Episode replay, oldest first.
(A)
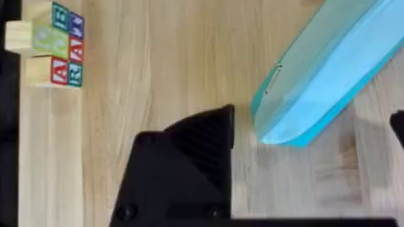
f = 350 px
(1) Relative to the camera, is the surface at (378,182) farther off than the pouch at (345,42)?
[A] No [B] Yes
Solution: B
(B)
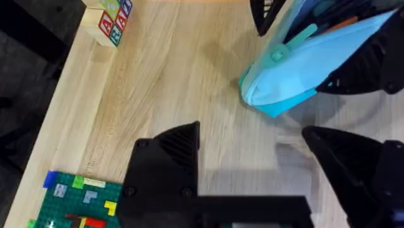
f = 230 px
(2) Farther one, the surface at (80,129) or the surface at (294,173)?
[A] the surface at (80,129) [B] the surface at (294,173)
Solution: A
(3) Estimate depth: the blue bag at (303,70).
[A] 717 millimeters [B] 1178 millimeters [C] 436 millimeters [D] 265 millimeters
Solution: D
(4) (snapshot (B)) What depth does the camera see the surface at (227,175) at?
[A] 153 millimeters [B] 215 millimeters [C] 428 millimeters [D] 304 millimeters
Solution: D
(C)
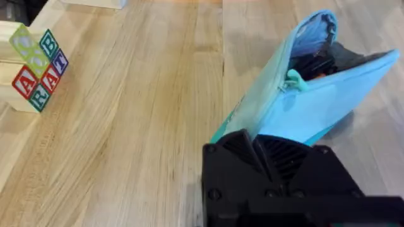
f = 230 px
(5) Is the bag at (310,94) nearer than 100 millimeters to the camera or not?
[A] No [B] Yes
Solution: A
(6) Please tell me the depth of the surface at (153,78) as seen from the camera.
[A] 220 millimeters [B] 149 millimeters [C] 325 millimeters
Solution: C
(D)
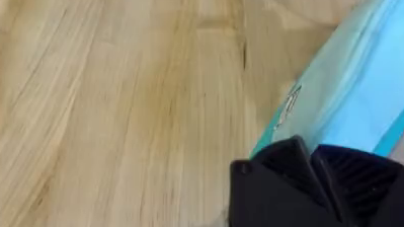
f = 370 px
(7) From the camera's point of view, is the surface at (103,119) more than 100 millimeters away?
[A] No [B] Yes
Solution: B
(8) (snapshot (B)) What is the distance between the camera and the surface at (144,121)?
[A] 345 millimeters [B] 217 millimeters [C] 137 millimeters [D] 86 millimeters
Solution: A
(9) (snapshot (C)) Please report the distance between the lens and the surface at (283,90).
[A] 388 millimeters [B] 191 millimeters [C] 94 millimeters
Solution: B
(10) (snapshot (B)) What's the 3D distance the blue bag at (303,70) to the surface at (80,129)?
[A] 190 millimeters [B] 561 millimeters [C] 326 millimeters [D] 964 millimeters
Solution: C
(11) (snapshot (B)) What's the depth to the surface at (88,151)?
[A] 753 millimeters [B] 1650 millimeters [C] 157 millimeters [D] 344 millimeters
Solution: D
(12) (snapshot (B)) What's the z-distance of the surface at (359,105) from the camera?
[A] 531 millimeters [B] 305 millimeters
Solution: B
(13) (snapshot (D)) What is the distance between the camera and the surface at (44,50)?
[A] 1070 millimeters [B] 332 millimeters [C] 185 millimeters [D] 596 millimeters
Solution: B
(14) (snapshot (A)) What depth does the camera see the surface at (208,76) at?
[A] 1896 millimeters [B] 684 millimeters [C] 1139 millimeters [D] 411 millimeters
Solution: D
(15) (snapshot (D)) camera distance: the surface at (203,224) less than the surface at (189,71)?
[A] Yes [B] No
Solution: A
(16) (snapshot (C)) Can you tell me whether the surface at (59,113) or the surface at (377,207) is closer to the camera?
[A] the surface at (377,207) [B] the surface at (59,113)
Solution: A
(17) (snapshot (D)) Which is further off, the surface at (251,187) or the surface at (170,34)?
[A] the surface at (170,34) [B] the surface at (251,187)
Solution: A
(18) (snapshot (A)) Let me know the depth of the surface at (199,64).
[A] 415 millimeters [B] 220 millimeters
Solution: A
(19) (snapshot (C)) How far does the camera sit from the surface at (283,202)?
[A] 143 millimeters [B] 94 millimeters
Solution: B
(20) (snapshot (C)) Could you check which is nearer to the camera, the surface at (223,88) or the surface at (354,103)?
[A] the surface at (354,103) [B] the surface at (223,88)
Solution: A
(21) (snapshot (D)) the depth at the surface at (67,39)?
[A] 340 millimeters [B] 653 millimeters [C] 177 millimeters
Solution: A
